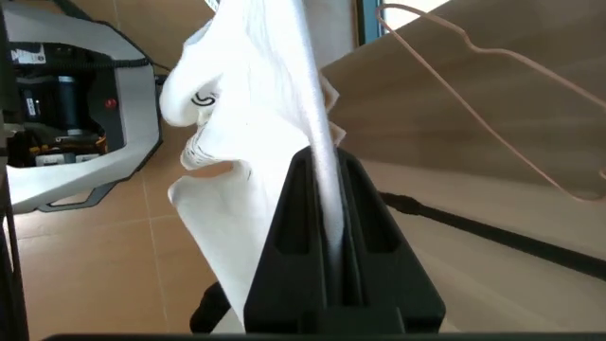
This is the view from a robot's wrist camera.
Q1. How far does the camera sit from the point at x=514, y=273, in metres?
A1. 0.59 m

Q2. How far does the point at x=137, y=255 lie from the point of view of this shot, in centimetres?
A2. 121 cm

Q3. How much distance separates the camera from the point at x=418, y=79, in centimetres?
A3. 85 cm

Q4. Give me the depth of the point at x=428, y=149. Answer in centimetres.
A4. 81 cm

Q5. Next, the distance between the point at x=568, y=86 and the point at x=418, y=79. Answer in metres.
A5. 0.39 m

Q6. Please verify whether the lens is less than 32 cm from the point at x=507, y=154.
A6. no

